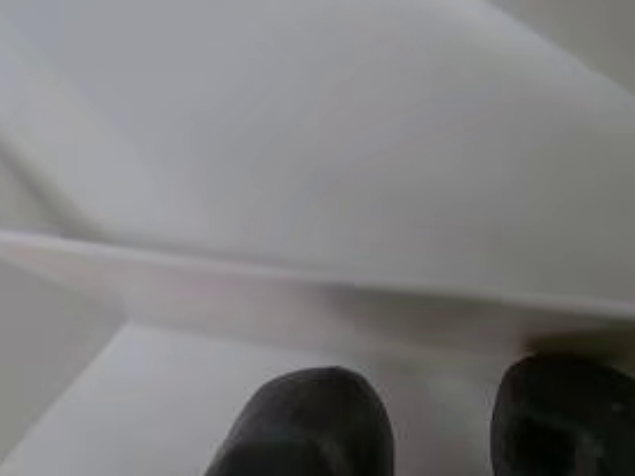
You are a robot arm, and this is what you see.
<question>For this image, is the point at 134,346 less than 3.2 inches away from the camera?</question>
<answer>No.</answer>
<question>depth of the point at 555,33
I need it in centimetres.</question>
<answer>Roughly 12.5 centimetres.</answer>
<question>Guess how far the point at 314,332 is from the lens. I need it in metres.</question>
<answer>Roughly 0.120 metres.</answer>
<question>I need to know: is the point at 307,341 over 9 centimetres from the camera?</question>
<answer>Yes.</answer>
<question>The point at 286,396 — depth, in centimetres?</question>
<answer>Roughly 8.8 centimetres.</answer>
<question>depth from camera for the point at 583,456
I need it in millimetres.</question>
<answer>Roughly 72 millimetres.</answer>
